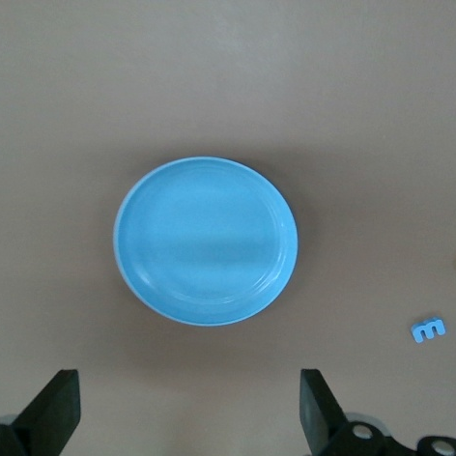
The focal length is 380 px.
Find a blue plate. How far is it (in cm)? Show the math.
Location: (206, 232)
Opposite edges: (114, 241), (297, 241)
Size in pixels = 297 - 114 = 183 px
Real size ≈ 19.6 cm
Distance = focal length * real size / size in pixels = 380 * 19.6 / 183 = 40.7 cm
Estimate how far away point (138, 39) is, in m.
0.359
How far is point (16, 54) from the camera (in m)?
0.366
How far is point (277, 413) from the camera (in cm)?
51.6
